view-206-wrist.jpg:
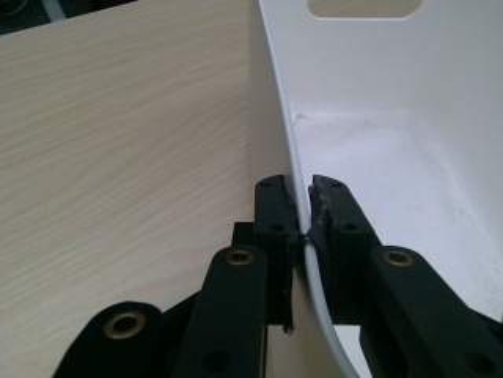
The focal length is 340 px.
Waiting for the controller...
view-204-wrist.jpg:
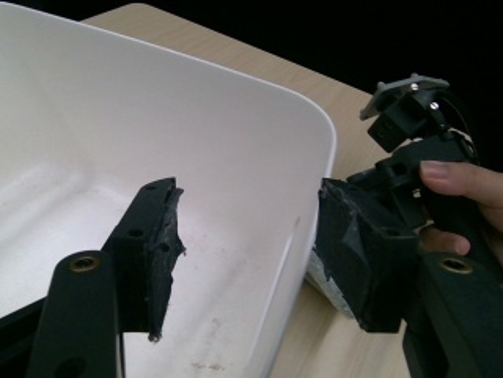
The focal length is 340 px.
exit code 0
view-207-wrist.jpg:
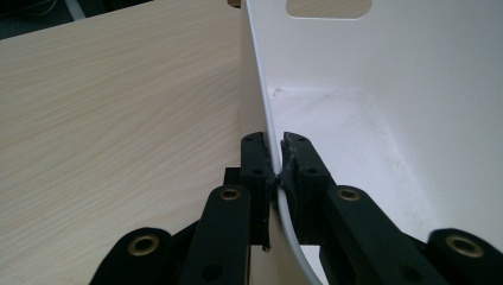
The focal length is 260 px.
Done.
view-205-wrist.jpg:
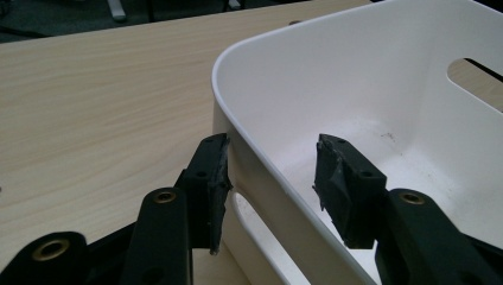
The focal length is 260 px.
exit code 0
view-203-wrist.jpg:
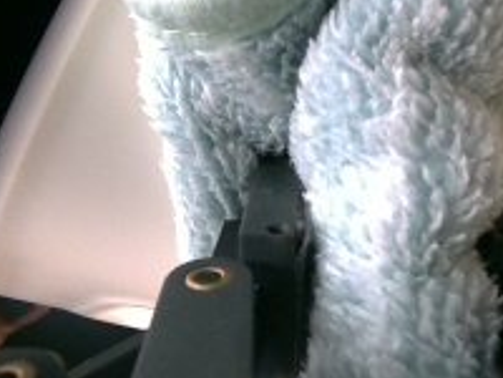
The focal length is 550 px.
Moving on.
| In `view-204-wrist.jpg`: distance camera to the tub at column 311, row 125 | 0.203 metres. |
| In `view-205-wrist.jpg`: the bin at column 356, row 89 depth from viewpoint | 0.271 metres. |
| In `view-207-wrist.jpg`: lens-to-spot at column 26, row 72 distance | 0.311 metres. |
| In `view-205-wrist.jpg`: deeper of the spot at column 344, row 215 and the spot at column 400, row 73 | The spot at column 400, row 73. |
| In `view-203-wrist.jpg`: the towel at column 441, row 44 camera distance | 0.063 metres. |
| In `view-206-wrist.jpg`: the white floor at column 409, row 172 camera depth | 0.285 metres. |
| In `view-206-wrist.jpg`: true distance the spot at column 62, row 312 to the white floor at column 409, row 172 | 0.274 metres. |
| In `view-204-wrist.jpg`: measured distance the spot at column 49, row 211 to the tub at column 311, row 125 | 0.231 metres. |
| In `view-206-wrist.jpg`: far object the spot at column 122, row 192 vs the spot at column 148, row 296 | The spot at column 122, row 192. |
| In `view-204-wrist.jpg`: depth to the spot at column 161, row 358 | 0.225 metres. |
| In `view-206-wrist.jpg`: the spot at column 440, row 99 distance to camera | 0.294 metres. |
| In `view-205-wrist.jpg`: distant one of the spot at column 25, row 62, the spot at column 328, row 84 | The spot at column 25, row 62. |
